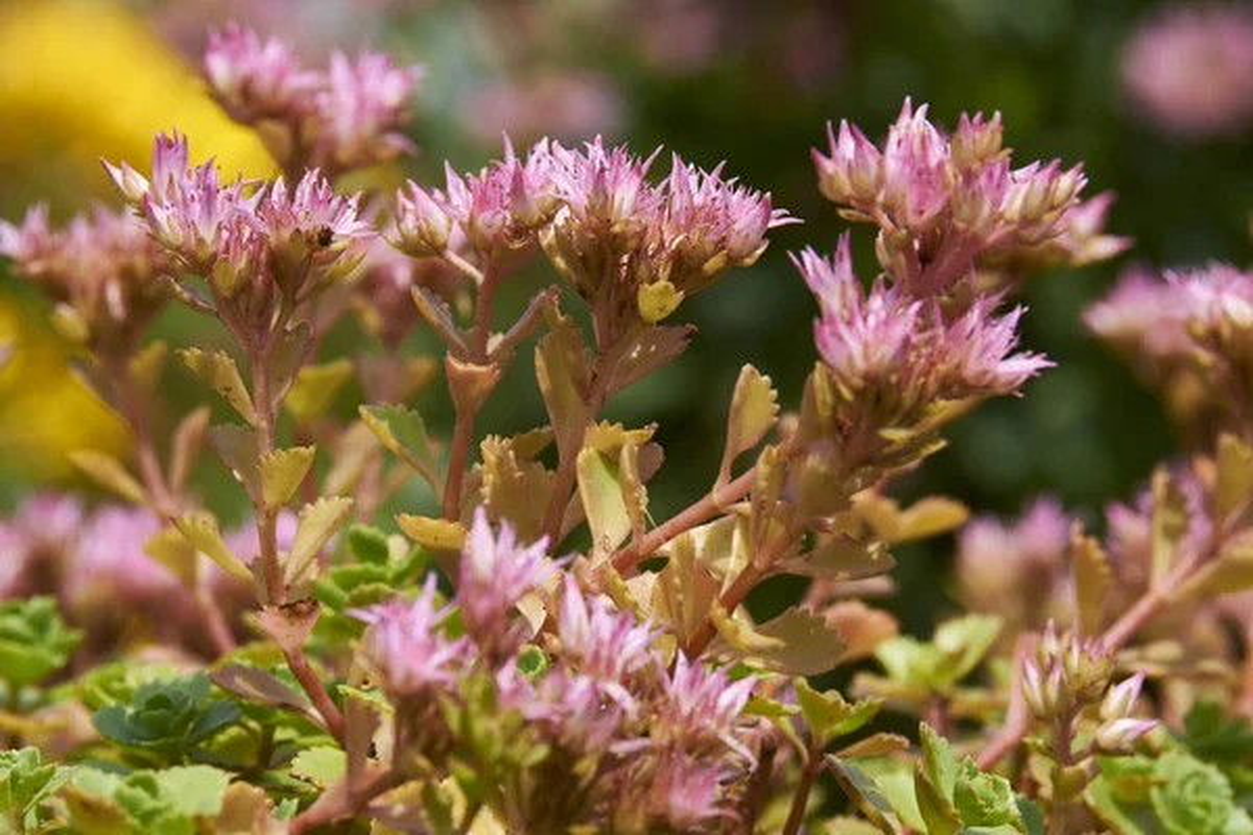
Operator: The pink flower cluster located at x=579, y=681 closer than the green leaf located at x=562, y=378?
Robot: Yes
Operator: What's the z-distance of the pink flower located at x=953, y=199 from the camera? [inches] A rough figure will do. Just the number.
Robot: 12
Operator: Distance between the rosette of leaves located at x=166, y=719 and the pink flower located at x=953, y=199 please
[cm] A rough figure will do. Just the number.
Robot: 13
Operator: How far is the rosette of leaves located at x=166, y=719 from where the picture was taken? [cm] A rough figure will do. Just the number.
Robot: 32
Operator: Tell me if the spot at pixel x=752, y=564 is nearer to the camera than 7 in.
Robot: No
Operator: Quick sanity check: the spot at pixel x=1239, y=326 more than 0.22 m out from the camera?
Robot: Yes
